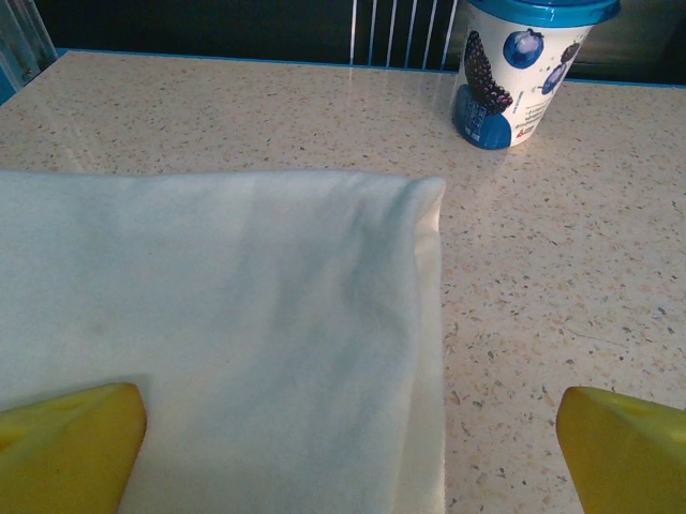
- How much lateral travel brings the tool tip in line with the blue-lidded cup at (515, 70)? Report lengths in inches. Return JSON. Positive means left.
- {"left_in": -3.9}
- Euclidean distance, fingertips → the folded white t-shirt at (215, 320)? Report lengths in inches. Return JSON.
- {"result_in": 1.5}
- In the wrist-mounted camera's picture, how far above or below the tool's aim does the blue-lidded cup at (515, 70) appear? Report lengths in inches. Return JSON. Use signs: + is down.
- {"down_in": -2.3}
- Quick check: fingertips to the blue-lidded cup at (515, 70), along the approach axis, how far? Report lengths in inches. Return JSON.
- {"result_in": 8.3}
